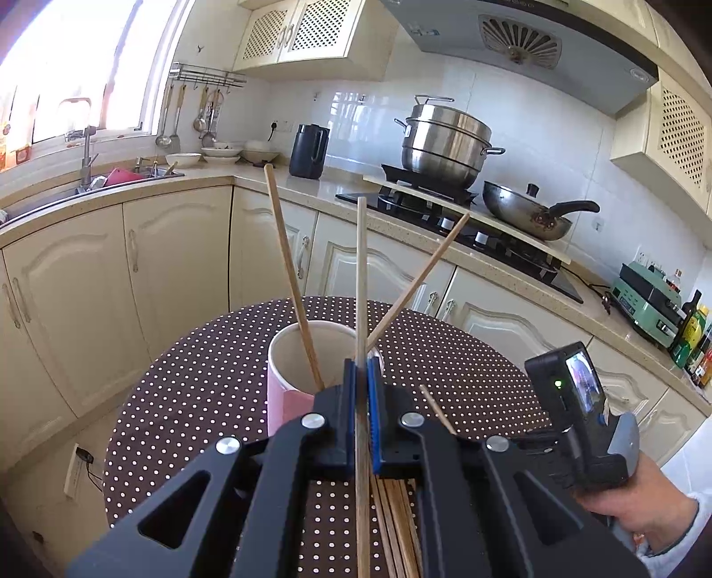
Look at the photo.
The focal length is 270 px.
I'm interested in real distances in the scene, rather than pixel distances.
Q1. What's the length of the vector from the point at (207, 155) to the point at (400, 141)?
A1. ~95.3 cm

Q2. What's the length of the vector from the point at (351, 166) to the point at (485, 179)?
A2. ~65.2 cm

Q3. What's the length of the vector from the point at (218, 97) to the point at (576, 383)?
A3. ~170.8 cm

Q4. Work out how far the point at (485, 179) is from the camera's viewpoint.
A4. ~99.4 cm

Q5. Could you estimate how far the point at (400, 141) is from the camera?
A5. ~111.3 cm

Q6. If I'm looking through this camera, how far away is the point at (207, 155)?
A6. ~108.8 cm

